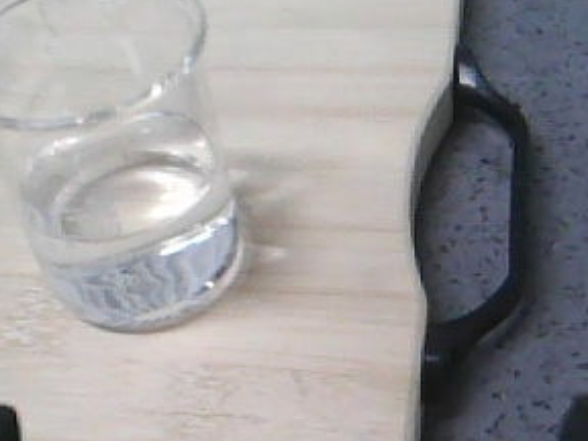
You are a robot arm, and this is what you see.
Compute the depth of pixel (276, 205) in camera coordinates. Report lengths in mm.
~236 mm
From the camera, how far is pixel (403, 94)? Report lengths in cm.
~25.8 cm
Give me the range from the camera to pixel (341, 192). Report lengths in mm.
~235 mm
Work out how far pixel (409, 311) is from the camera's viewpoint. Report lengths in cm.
~20.7 cm
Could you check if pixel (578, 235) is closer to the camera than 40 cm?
yes
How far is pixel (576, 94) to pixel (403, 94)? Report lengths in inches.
~2.1 in
